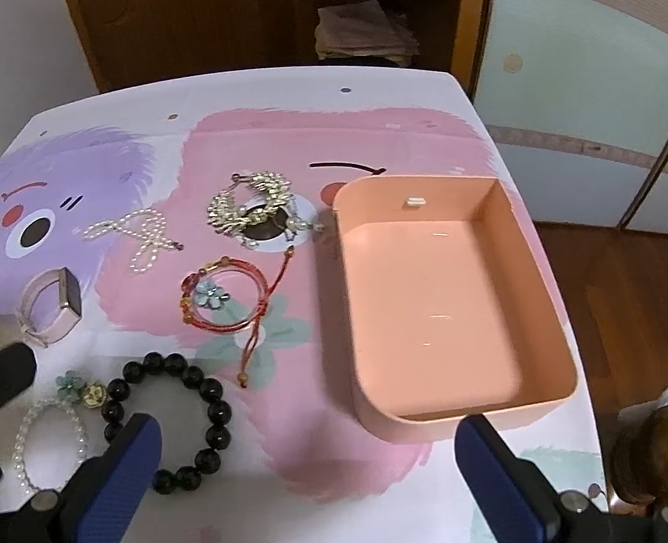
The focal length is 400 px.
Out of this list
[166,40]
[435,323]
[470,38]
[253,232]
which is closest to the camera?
[435,323]

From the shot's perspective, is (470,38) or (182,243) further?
(470,38)

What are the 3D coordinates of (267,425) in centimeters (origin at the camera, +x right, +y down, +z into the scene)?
(-3.9, 9.1, 22.1)

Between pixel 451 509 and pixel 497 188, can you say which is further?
pixel 497 188

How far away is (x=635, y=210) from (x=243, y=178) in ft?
4.826

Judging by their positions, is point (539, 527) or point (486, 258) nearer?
point (539, 527)

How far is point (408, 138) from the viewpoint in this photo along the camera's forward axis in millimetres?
401

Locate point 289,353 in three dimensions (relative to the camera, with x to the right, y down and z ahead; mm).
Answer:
(-28, 53, 251)

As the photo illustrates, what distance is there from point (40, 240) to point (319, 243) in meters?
0.280

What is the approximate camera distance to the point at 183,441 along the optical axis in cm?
21.2

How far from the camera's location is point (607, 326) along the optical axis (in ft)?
3.367

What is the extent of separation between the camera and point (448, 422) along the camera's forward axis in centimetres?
18.1

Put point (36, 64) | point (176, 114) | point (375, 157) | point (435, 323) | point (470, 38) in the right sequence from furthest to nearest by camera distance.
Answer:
point (36, 64) → point (470, 38) → point (176, 114) → point (375, 157) → point (435, 323)

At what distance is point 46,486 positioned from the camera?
184mm

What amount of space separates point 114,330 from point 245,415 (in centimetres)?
12.2

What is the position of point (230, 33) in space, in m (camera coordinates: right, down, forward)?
(-0.374, -0.921, 1.294)

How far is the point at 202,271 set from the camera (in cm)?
28.6

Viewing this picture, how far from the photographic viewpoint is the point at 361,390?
189 mm

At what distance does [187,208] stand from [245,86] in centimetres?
23.5

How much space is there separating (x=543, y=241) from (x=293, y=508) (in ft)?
4.186

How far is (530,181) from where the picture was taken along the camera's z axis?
1.103 meters

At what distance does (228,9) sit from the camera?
1.209 metres

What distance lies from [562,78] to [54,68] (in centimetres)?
162.1
